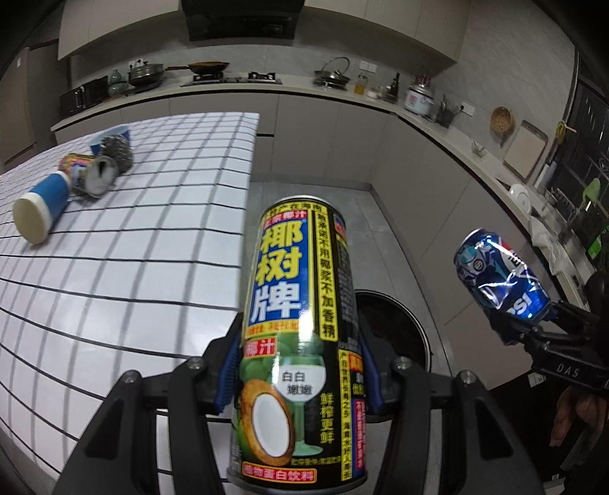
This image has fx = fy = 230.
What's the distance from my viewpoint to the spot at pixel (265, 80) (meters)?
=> about 1.33 m
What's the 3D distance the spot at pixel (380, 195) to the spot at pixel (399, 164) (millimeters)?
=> about 363 mm
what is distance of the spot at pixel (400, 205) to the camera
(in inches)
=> about 59 in
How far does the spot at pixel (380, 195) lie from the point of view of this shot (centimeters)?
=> about 177 cm
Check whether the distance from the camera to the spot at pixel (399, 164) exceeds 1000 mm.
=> yep
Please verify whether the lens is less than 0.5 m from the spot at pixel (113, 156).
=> yep
